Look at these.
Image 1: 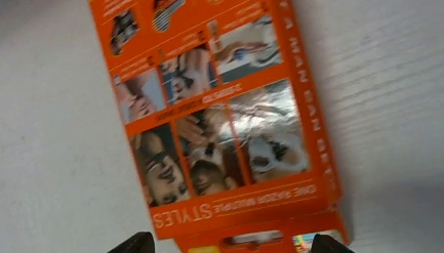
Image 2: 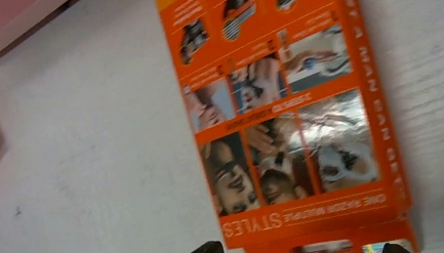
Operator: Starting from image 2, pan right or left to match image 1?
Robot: Right
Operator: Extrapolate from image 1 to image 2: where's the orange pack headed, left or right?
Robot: Right
